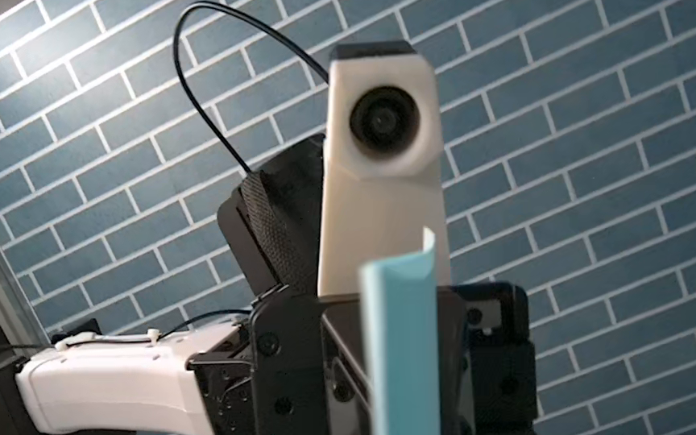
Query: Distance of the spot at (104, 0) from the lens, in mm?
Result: ~666 millimeters
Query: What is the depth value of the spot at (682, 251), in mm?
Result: ~661 millimeters
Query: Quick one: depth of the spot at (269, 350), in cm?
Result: ~17.8 centimeters
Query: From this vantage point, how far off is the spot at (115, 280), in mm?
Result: ~721 millimeters
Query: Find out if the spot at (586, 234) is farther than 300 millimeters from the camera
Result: yes
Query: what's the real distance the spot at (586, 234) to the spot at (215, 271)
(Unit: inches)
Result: ~18.5 inches
